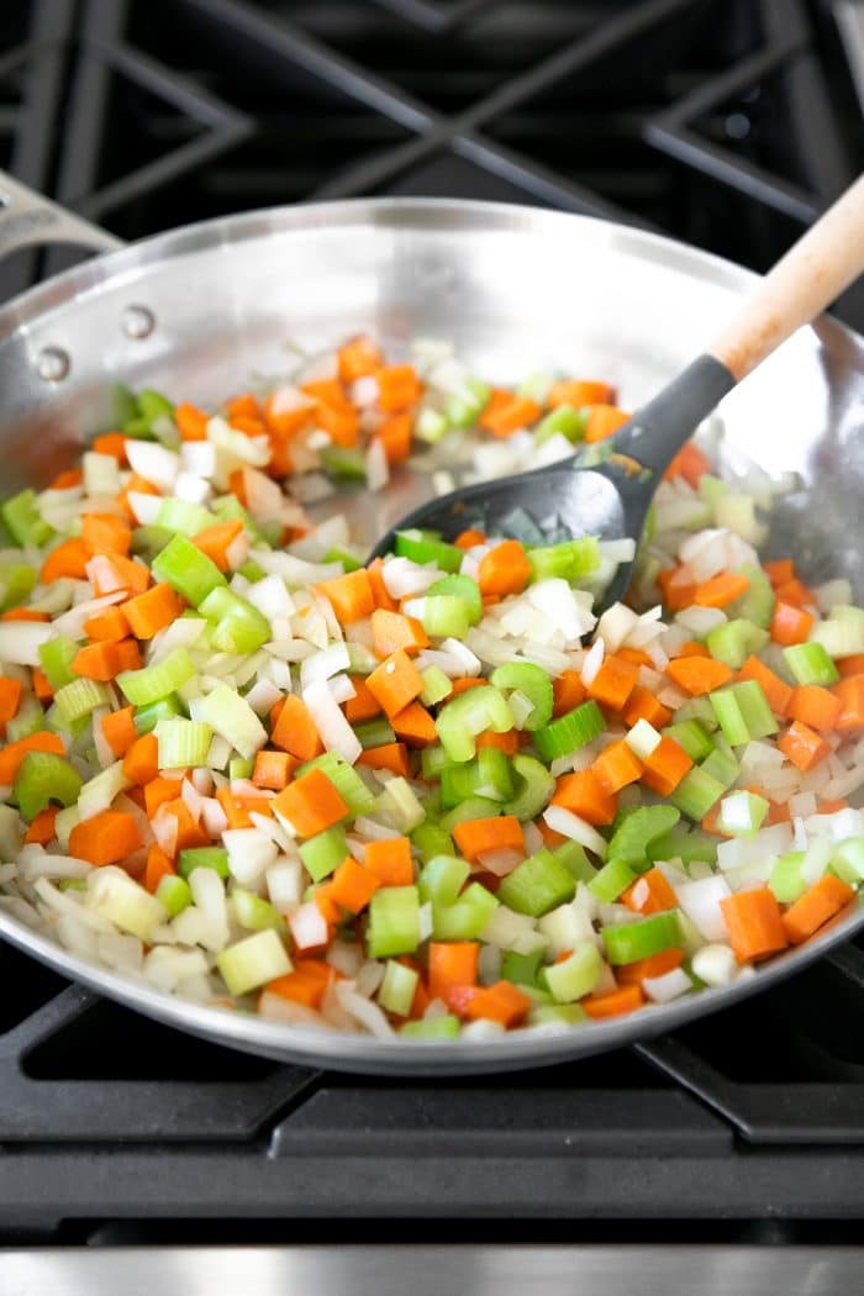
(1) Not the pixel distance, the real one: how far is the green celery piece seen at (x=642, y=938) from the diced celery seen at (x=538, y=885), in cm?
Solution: 3.1 centimeters.
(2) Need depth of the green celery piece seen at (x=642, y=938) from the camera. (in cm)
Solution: 49.3 centimeters.
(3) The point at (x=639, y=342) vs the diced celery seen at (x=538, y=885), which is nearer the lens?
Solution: The diced celery seen at (x=538, y=885).
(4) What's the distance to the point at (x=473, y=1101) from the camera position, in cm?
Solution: 47.3 centimeters.
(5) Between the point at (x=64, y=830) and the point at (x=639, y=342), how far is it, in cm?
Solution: 24.6 centimeters.
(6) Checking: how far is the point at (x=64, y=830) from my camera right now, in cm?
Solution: 52.5 centimeters.
